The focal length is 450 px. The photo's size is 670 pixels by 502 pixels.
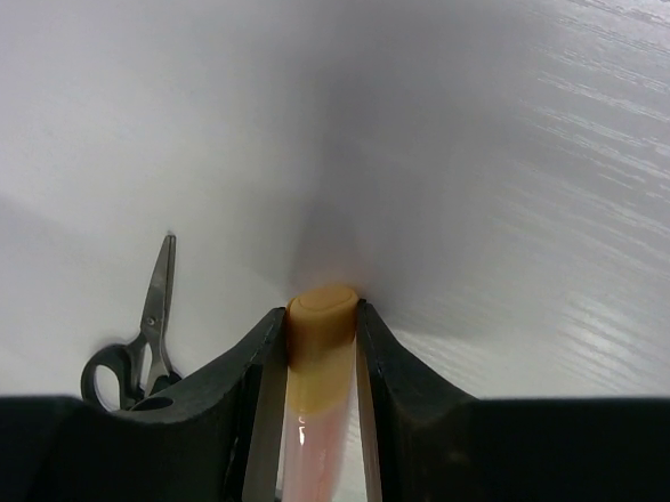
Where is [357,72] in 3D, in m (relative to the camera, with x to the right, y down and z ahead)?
(0.006, -0.049, 0.123)

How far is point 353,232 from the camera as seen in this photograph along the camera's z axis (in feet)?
0.470

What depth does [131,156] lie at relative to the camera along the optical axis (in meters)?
0.158

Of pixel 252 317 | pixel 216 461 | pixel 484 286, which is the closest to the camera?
pixel 216 461

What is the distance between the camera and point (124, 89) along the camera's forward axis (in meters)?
0.147

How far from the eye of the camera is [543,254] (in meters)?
0.128

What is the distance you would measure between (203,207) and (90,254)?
0.063 m

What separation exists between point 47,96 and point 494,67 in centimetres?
14.9

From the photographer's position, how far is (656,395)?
137mm

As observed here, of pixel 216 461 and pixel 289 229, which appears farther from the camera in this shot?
pixel 289 229

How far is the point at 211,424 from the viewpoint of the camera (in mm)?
59

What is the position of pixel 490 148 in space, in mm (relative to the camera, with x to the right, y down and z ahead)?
(42, -27, 121)

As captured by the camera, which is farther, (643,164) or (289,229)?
(289,229)

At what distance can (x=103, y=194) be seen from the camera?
0.169 metres

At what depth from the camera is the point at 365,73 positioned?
123 mm

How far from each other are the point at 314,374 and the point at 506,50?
0.108m

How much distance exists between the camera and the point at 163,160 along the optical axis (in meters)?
0.154

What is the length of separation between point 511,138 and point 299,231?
0.070 metres

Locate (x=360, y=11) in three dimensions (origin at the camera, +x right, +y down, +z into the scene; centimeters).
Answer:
(0.6, -6.2, 11.7)

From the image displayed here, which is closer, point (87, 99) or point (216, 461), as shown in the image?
point (216, 461)

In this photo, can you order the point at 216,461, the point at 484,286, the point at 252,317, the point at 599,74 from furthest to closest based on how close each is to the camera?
the point at 252,317, the point at 484,286, the point at 599,74, the point at 216,461

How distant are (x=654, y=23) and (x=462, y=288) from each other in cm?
8.1

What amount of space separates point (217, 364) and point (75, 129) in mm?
116
